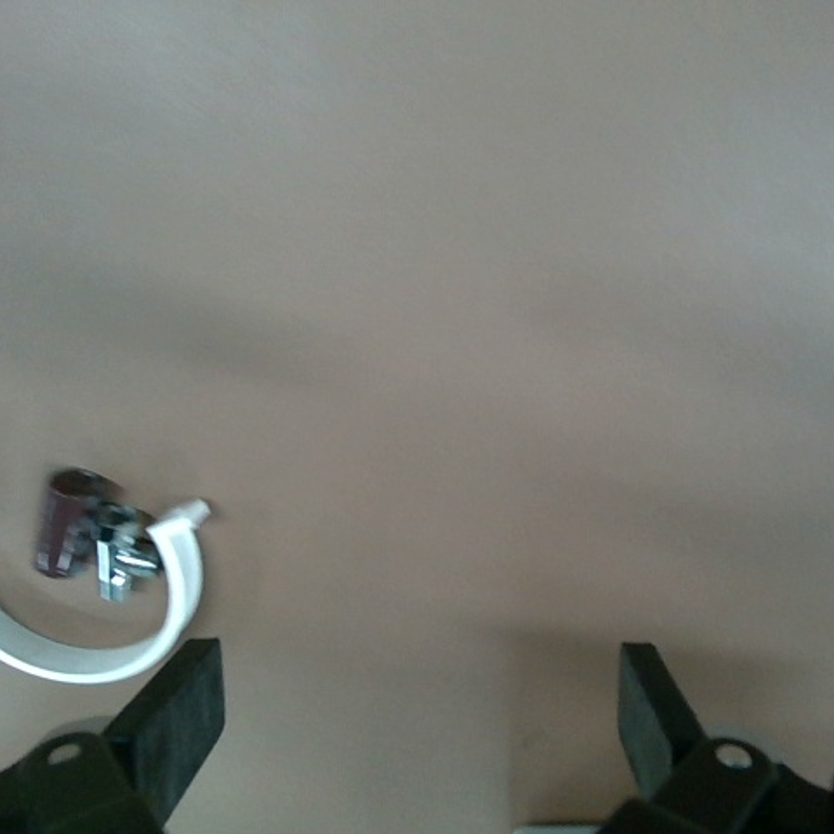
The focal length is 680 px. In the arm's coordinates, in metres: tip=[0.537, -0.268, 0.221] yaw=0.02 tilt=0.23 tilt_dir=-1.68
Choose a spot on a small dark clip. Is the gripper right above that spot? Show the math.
Small dark clip: at (77, 522)
Where the gripper would land: (455, 408)
Offset right in the image ~ -0.220 m
Offset up in the image ~ -0.061 m
Image right, in the arm's axes = (cos(yaw), sin(yaw)) = (cos(0.02), sin(0.02)) = (1.000, 0.020)
Image up, in the arm's axes = (-sin(yaw), cos(yaw)) = (-0.020, 1.000)
Move = offset right * image right + offset up * image up = -0.220 * (1.000, 0.020) + (-0.061) * (-0.020, 1.000) = (-0.219, -0.065) m
Goal = tip + move = (0.537, -0.268) + (-0.219, -0.065) = (0.318, -0.333) m
Distance to move = sqrt((-0.219)**2 + (-0.065)**2) = 0.228 m
Lined up (within 0.02 m)? 0.228 >= 0.02, so no
